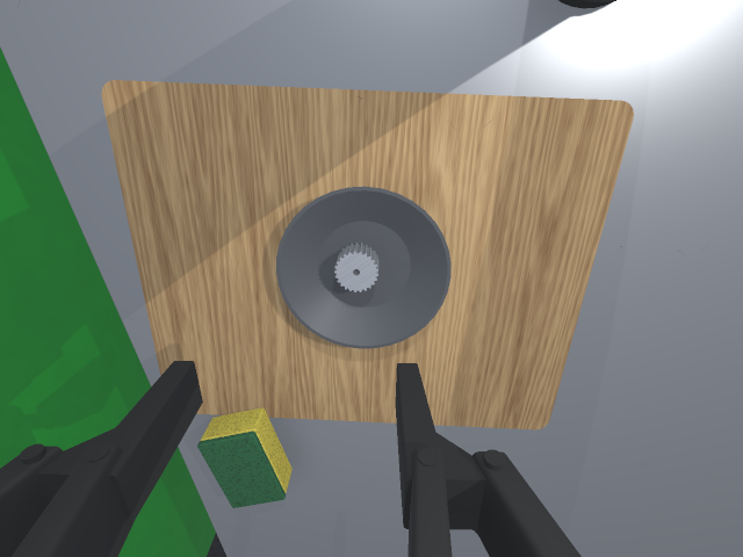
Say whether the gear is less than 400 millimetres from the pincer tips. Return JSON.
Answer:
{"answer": true}
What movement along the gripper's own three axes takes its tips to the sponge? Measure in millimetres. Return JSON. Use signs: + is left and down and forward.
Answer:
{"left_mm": 99, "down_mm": 235, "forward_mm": 174}
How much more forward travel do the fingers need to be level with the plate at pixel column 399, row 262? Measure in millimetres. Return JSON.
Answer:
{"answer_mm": 211}
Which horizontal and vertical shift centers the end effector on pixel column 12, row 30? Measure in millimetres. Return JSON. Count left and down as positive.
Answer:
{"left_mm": 234, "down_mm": -129}
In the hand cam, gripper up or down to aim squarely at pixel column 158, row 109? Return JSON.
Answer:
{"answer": "up"}
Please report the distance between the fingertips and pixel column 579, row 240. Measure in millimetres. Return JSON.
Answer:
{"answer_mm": 292}
